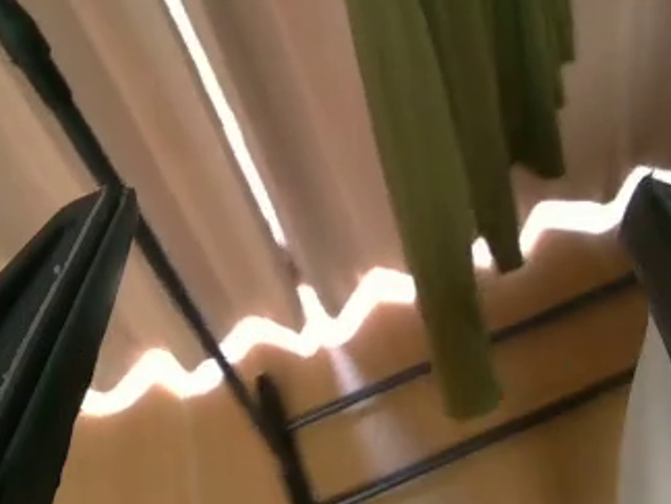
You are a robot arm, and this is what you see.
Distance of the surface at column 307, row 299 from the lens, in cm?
122.6
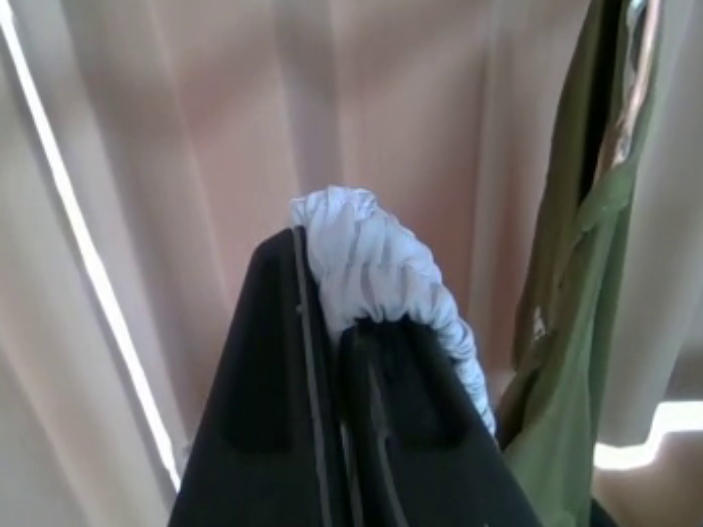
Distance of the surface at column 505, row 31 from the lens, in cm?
61.0
